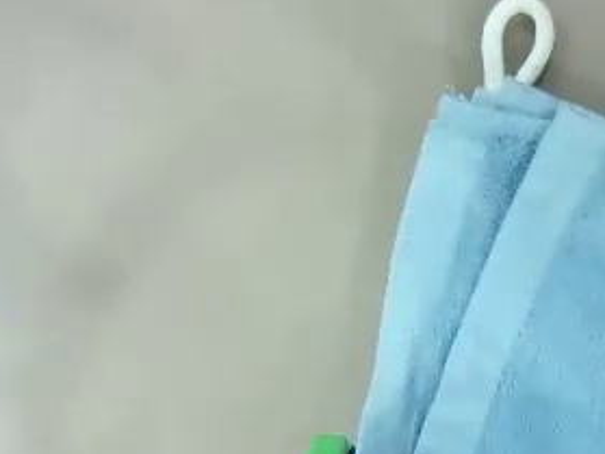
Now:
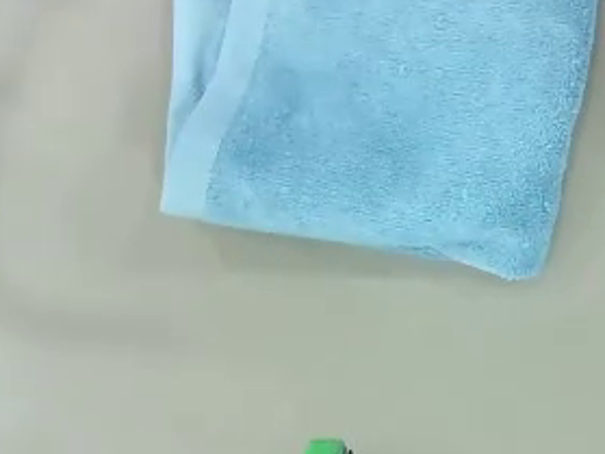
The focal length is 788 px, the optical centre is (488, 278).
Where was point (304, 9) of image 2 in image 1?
[577, 329]
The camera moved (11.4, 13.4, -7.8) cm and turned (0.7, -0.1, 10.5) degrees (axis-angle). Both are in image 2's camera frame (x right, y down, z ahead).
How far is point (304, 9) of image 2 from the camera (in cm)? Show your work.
Match in image 1: (577, 329)
Lens distortion: too large to triangulate
Depth by eye: about 33.1 cm
